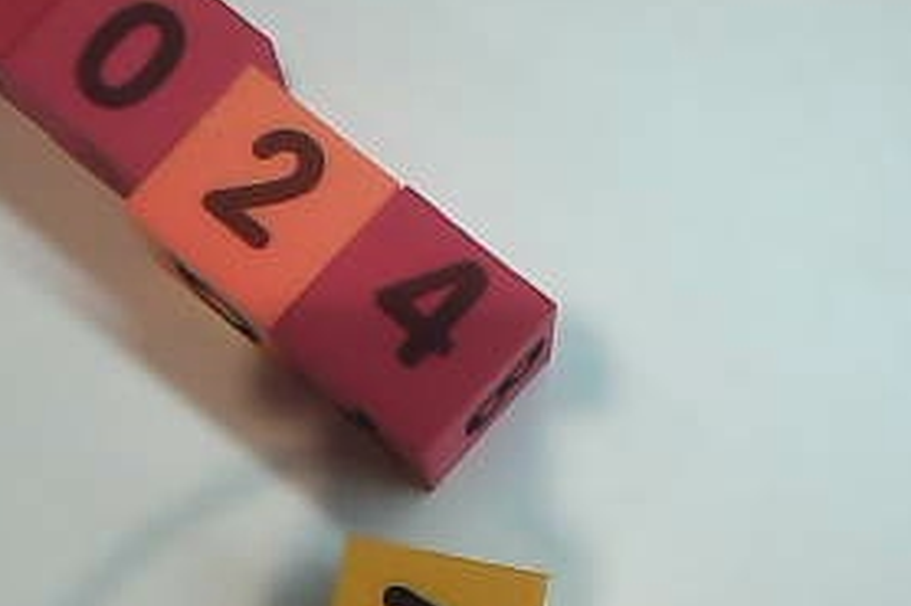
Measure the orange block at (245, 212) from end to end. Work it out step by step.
True span ~ 5.1 cm
Endpoints: (187, 277), (323, 126)
Apparent span = sqrt((323 - 187)**2 + (277 - 126)**2) = 203 px
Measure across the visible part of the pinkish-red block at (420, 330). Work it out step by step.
True span ~ 5.2 cm
Endpoints: (350, 412), (488, 253)
Apparent span = sqrt((488 - 350)**2 + (412 - 253)**2) = 211 px
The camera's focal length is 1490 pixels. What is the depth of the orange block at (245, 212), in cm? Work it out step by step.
Depth = focal length * true span / apparent span = 1490 * 5.1 / 203 = 37.4 cm
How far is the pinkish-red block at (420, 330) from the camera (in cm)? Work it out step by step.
Depth = focal length * true span / apparent span = 1490 * 5.2 / 211 = 36.7 cm
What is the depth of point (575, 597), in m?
0.399
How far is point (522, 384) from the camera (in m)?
0.400
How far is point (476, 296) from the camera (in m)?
0.366
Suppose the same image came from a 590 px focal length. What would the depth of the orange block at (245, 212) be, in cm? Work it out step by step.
Depth = focal length * true span / apparent span = 590 * 5.1 / 203 = 14.8 cm
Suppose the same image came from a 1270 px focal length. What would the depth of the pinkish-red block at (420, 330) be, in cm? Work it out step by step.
Depth = focal length * true span / apparent span = 1270 * 5.2 / 211 = 31.3 cm
